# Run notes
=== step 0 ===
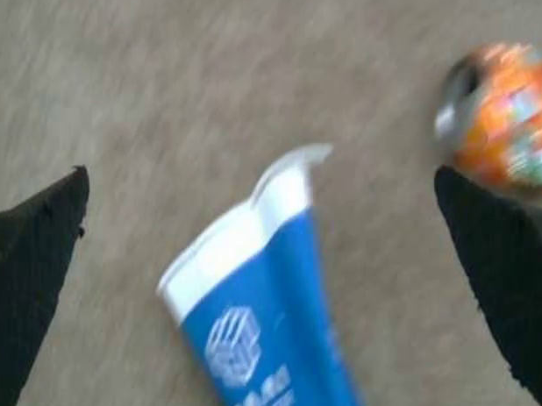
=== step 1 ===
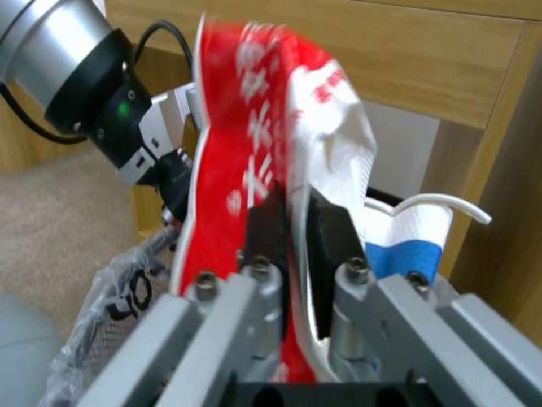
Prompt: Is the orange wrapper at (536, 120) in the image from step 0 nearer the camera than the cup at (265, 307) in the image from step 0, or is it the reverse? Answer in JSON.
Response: {"value": "cup"}

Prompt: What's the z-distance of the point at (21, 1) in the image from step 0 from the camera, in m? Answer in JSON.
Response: {"value_m": 0.329}

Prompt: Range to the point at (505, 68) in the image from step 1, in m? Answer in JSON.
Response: {"value_m": 0.263}

